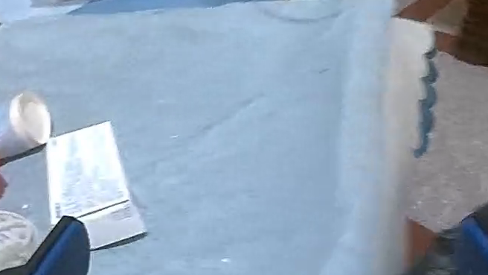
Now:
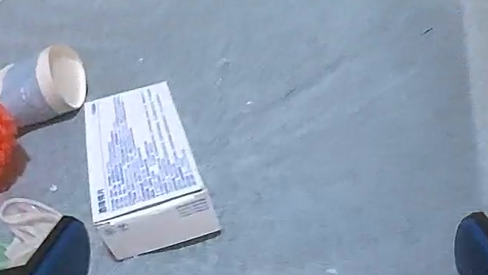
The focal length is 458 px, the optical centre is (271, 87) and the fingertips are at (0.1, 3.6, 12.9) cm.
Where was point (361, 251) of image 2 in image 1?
[248, 246]
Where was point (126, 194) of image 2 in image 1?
[75, 205]
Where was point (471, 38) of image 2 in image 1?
[351, 75]
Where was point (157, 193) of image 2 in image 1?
[97, 203]
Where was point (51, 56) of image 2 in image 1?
[22, 102]
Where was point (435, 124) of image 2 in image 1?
[318, 147]
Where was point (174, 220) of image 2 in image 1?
[109, 223]
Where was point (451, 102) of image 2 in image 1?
[331, 129]
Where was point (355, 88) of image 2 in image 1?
[261, 120]
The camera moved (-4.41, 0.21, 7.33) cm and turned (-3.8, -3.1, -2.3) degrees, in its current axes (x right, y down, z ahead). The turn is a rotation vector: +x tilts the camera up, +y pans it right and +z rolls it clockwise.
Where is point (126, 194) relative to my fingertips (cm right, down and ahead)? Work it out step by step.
Same point in image 1: (75, 205)
Lens distortion: too large to triangulate
Estimated depth ≈ 20.1 cm
Right of the camera ≈ -6.8 cm
Down from the camera ≈ 5.0 cm
Offset = (right, down, depth) - fingertips = (-6.8, 5.0, 20.1) - (0.1, 3.6, 12.9) = (-6.9, 1.4, 7.2) cm
Is that point where the fingertips would close? no
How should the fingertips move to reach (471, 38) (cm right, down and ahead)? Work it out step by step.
Same point in image 1: (351, 75)
Lens distortion: too large to triangulate
Estimated depth ≈ 27.2 cm
Right of the camera ≈ 12.8 cm
Down from the camera ≈ -3.1 cm
Offset = (right, down, depth) - fingertips = (12.8, -3.1, 27.2) - (0.1, 3.6, 12.9) = (12.7, -6.7, 14.3) cm
Is that point where the fingertips would close? no
